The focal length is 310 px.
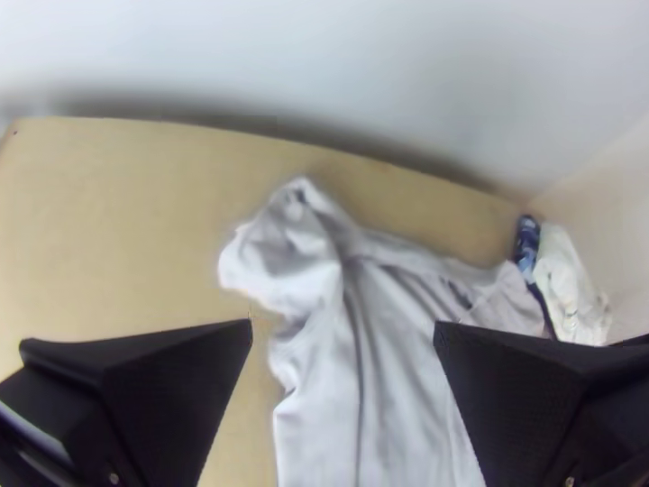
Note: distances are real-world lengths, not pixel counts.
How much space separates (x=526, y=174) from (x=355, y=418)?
98.6 centimetres

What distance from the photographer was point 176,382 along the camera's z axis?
0.203 feet

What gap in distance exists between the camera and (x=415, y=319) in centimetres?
37.1

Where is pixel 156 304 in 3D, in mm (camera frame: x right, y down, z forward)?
(-162, 57, 263)

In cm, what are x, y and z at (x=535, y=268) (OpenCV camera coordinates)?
(39.6, 4.5, 48.7)

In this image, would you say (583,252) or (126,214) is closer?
(126,214)

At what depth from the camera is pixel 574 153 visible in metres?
0.770

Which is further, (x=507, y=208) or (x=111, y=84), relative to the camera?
(x=507, y=208)

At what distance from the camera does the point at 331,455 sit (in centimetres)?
25.0

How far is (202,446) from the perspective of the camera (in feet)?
0.228

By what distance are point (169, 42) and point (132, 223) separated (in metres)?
0.354

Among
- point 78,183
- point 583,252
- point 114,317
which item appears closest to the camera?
point 114,317

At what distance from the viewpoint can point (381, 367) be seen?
1.049 ft

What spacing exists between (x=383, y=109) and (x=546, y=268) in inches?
18.30

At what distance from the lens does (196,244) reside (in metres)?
0.308

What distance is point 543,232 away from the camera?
0.556 meters

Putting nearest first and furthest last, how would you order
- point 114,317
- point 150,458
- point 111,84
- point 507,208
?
point 150,458, point 114,317, point 111,84, point 507,208

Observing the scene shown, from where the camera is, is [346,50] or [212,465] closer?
[212,465]

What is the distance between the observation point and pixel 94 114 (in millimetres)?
488

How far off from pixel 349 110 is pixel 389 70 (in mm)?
127

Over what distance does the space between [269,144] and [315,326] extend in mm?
269

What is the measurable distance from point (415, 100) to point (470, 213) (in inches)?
10.50

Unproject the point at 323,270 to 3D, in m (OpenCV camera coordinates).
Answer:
(-0.001, 0.023, 0.272)
